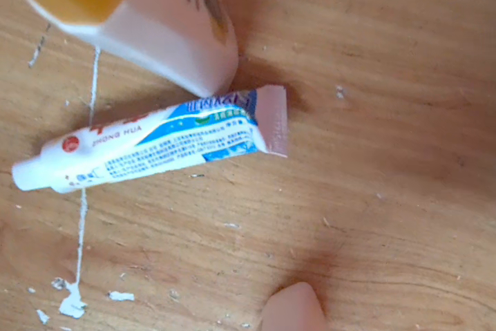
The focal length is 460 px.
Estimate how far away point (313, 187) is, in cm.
17.1
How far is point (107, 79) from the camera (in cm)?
17.6
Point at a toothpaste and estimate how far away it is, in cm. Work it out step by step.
Location: (235, 124)
Edge pixels: (14, 164), (287, 119)
Size in the image = sqrt((287 - 14)**2 + (164 - 119)**2) = 277 px
Actual size ~ 10.0 cm
Distance from the camera = focal length * actual size / size in the image = 460 * 10.0 / 277 = 16.6 cm
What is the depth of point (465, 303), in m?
0.170
